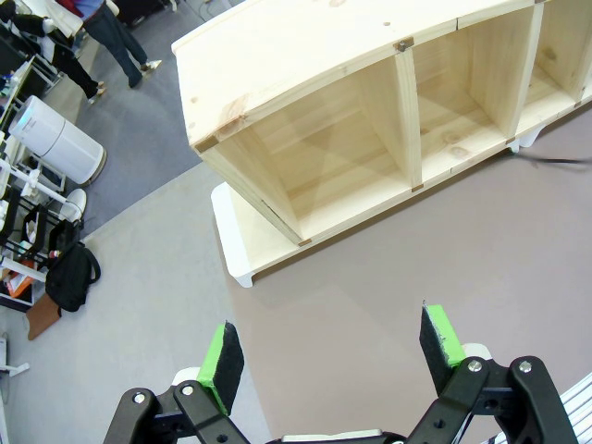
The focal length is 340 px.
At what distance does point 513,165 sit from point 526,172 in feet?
0.090

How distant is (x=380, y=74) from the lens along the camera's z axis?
0.332 meters

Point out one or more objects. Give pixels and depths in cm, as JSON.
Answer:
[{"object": "brown desk", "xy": [371, 304], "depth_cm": 50.4}]

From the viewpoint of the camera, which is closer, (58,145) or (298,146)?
(298,146)

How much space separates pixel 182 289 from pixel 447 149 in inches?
57.40

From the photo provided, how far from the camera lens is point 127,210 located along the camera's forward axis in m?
1.992

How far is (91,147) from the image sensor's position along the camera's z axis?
2.196m

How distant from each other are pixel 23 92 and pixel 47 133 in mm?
3148

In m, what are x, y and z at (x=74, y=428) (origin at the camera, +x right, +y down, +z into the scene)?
(-1.403, 1.279, 1.509)

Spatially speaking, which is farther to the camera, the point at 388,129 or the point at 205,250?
the point at 205,250

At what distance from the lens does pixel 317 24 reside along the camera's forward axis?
27.8cm

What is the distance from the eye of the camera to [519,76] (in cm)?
33.4

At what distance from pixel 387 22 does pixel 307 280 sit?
409 millimetres

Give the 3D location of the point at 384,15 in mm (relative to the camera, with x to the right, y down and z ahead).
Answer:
(82, -195, 259)

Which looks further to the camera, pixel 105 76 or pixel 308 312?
pixel 105 76

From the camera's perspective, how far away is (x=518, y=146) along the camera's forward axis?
48.6 centimetres

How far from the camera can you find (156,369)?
1492 mm

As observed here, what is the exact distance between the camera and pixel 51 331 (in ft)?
6.125
